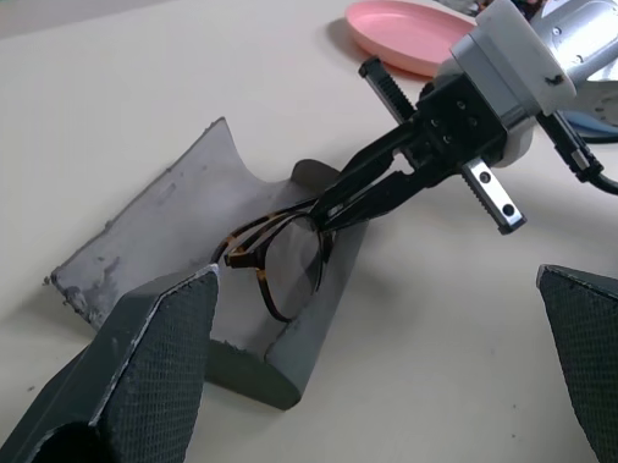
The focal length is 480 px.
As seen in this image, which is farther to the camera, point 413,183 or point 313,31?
point 313,31

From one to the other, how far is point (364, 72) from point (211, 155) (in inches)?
4.27

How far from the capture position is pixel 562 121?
0.22 m

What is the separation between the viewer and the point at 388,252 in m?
0.30

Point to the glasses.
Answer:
(276, 252)

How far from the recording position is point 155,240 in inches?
10.30

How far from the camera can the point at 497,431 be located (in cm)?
21.7

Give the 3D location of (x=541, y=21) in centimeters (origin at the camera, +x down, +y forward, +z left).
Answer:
(-10.3, 22.8, -11.3)

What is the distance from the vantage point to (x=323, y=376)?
8.85 inches

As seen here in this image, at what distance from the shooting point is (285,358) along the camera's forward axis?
20.5 cm

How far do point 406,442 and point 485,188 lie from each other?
122 mm

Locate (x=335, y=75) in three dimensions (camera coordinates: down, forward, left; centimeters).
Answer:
(-15.9, 49.1, -2.7)

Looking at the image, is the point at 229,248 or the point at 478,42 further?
the point at 229,248

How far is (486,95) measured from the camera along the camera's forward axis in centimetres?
21.8

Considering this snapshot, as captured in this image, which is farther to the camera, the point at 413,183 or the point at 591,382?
the point at 413,183

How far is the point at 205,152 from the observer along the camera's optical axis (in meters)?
0.30

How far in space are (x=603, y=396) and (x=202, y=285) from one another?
73 mm

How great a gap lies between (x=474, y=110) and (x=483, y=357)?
0.418ft
